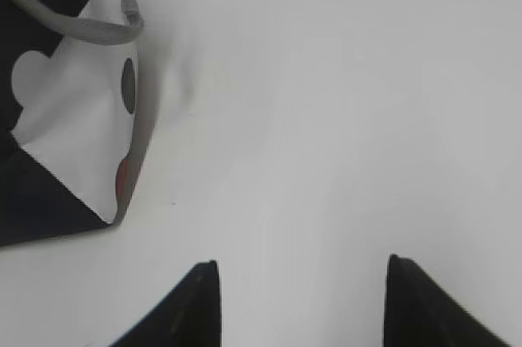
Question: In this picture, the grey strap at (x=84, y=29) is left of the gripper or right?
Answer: Left, no doubt.

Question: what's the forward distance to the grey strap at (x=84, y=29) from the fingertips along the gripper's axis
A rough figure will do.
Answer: Around 26cm forward.

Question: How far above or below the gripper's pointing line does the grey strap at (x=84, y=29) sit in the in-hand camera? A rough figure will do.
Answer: 3cm up relative to the gripper axis.

